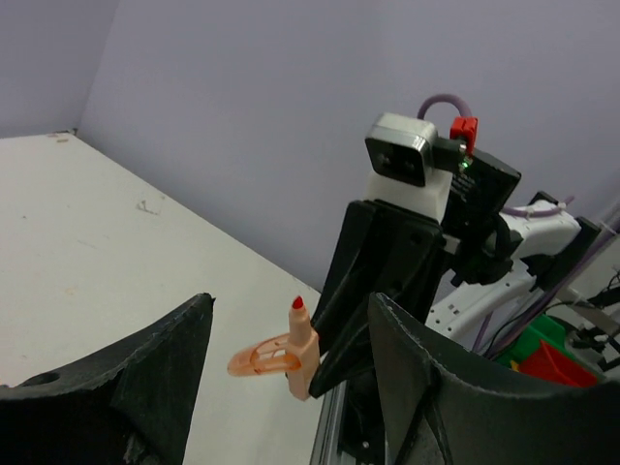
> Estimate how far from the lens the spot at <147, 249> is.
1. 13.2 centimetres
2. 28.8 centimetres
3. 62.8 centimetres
3
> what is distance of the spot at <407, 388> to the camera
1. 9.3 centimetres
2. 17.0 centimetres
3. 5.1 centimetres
1
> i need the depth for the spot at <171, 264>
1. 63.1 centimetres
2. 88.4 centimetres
1
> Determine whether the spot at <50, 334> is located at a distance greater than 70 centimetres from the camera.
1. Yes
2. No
2
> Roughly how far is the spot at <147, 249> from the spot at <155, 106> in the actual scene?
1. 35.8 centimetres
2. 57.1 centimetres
1
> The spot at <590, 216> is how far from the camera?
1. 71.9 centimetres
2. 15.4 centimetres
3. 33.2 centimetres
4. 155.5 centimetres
1
